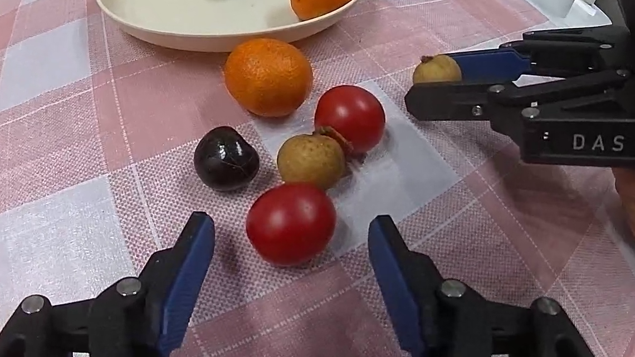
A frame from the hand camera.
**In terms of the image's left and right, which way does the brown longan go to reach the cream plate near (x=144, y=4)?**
Left.

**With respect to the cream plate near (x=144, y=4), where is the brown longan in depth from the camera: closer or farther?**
Closer.

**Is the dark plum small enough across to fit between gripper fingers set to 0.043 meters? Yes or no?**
Yes.

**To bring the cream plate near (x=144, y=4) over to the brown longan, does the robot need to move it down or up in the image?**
Down.

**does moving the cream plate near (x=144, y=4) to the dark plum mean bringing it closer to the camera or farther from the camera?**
Closer.

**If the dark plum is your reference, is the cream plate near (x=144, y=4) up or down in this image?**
Up.

